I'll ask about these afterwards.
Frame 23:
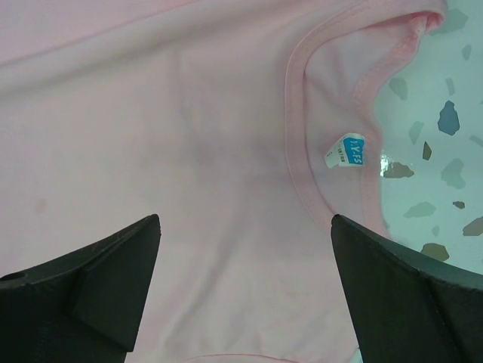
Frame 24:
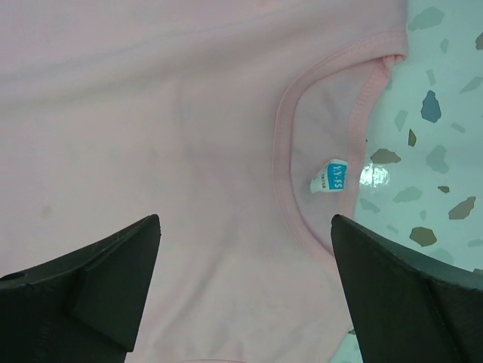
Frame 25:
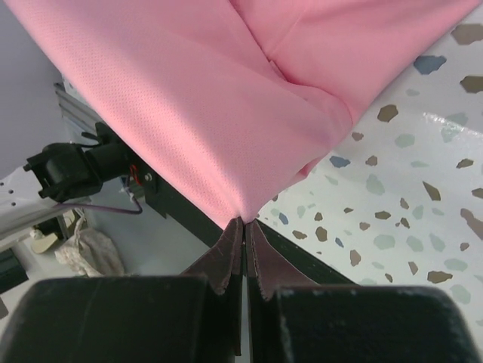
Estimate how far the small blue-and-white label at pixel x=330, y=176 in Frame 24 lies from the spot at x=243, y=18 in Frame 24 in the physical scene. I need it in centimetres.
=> Approx. 12.8 cm
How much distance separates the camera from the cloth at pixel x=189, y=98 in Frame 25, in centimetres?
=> Approx. 14.8 cm
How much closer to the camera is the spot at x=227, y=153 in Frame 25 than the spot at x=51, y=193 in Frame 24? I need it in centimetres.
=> 12.7 cm
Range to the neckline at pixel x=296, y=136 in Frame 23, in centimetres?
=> Approx. 20.4 cm
